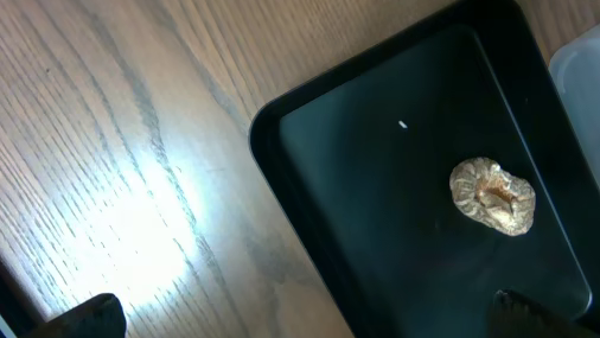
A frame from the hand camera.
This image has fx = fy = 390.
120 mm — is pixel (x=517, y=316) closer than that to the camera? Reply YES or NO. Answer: YES
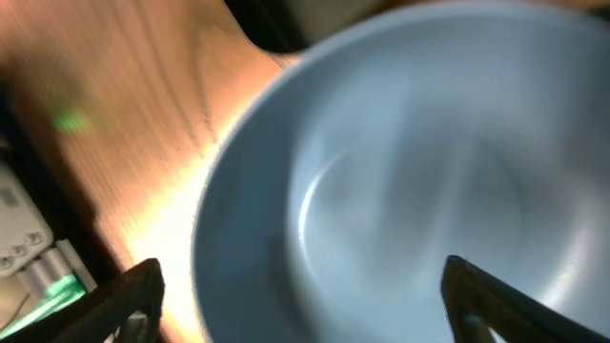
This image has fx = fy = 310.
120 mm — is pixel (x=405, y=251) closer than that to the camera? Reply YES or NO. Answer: NO
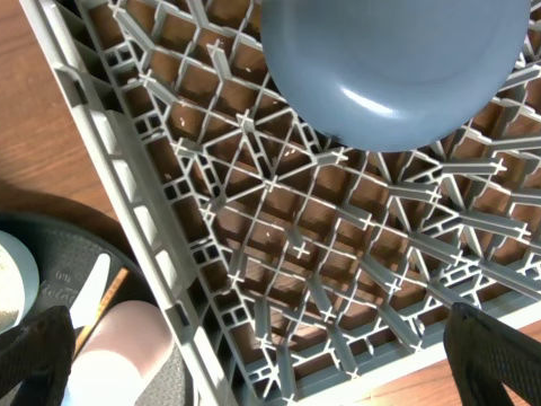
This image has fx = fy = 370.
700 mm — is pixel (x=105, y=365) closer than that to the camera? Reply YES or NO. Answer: YES
